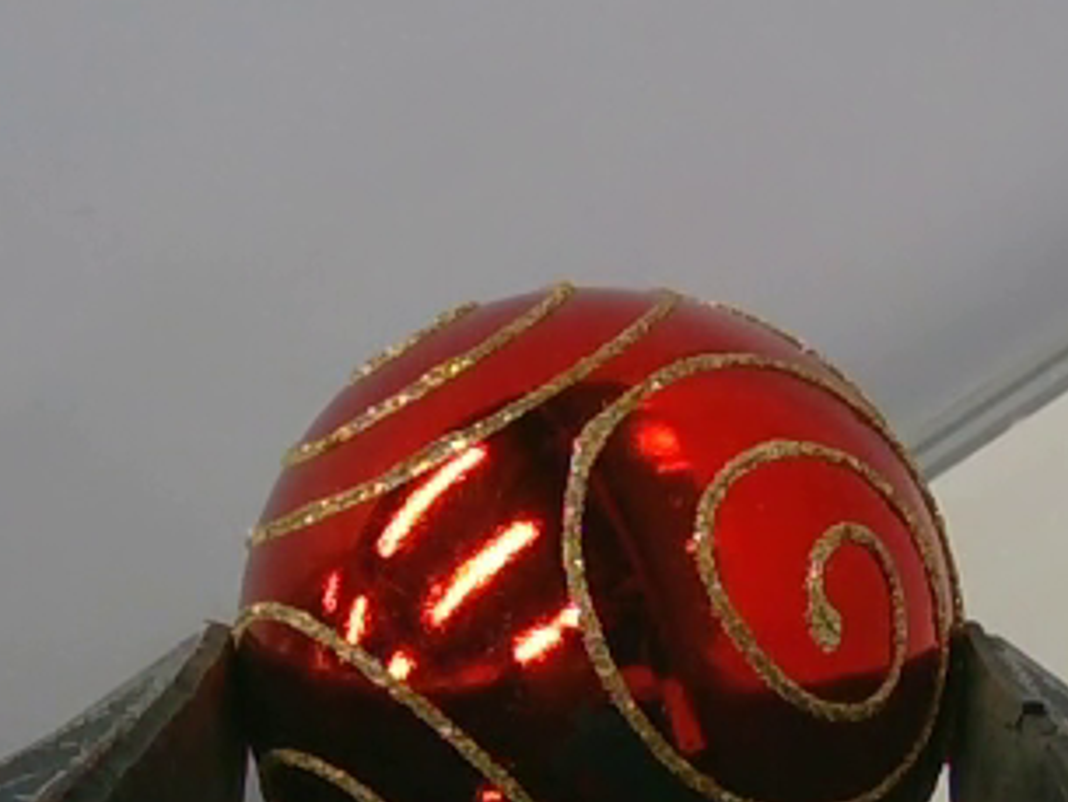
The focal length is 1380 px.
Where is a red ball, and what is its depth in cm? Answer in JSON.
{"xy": [600, 611], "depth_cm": 11.6}
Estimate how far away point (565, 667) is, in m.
0.116
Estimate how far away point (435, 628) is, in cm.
11.8
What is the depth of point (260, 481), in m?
0.615
